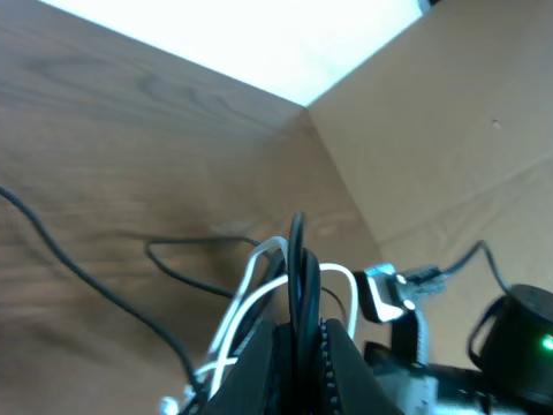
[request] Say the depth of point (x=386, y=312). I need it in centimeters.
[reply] 26.1 centimeters
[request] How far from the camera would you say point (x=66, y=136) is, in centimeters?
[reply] 37.9 centimeters
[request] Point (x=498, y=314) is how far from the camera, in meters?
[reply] 0.254 meters
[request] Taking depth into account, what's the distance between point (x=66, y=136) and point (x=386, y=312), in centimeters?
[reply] 33.9 centimeters
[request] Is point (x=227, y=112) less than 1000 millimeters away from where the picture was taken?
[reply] yes
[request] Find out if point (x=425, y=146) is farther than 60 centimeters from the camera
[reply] yes
